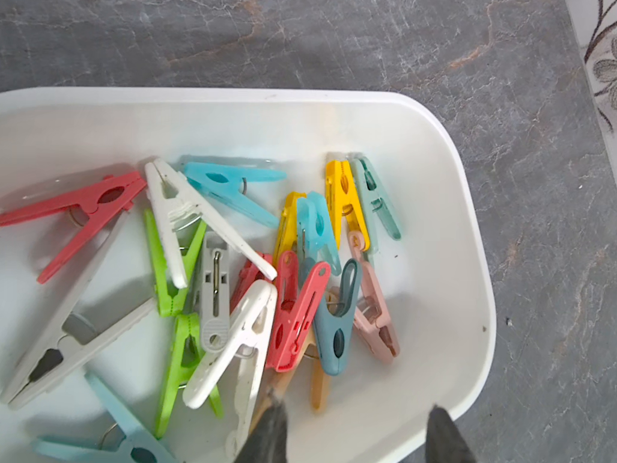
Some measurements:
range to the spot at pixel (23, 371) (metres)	0.17
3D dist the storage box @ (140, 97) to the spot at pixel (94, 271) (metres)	0.08
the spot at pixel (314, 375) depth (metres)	0.23
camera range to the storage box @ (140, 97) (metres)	0.15
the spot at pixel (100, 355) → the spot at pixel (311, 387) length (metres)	0.11
